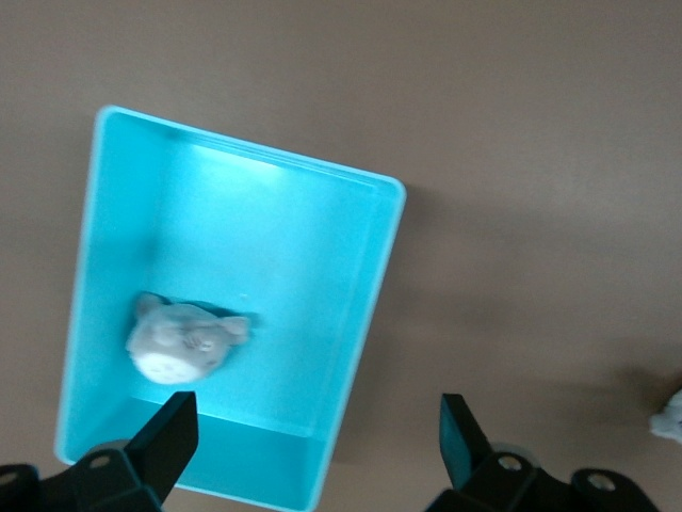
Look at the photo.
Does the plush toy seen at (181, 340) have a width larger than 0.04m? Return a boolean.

True

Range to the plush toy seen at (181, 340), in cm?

38.3cm.

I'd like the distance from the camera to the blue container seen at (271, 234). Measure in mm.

431mm.

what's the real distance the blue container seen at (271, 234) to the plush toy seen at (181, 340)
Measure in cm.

13.6cm.

